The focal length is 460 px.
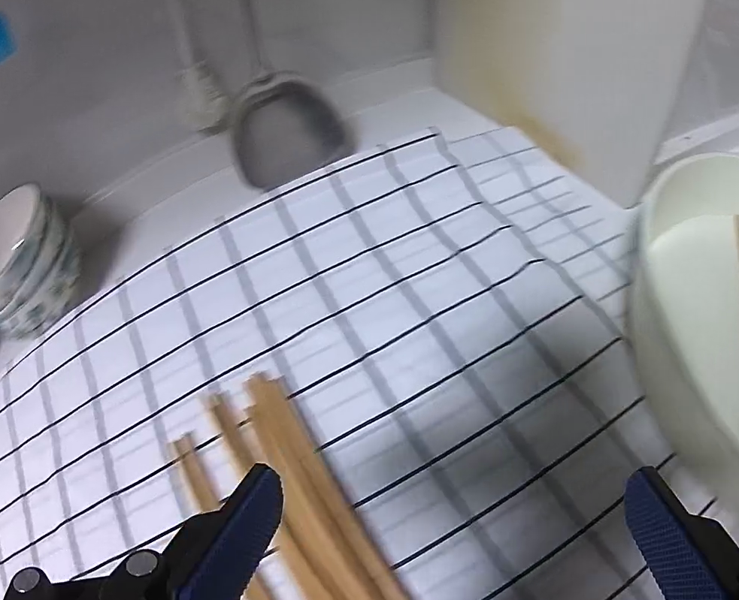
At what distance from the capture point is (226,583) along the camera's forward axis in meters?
0.077

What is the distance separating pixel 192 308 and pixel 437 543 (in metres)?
0.229

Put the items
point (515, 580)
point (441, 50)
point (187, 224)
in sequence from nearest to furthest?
point (515, 580) < point (187, 224) < point (441, 50)

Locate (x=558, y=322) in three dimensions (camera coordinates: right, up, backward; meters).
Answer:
(0.118, -0.013, -0.271)

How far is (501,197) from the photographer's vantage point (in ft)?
1.157

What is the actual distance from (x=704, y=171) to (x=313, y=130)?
30.2 centimetres

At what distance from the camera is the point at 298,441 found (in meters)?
0.251

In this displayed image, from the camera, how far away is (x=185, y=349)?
30.4cm

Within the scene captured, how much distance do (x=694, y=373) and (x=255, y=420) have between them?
0.767 ft

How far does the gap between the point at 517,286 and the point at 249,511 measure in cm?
24.1

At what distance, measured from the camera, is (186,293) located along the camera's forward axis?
1.061 feet

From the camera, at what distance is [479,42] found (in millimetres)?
385

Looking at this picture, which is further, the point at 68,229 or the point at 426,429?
the point at 68,229

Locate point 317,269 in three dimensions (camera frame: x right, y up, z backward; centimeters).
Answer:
(-3.7, 2.2, -32.8)

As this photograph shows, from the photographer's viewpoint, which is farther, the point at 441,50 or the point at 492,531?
the point at 441,50

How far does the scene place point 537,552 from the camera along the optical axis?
0.195 metres

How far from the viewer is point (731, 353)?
216mm

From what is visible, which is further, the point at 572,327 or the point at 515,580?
the point at 572,327

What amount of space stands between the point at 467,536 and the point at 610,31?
0.344 metres

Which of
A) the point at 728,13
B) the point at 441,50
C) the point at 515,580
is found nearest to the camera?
the point at 515,580

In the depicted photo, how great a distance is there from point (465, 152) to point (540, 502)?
0.280 meters

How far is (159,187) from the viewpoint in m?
0.414

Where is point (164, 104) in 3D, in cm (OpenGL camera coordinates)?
(-19.4, 18.0, -36.8)
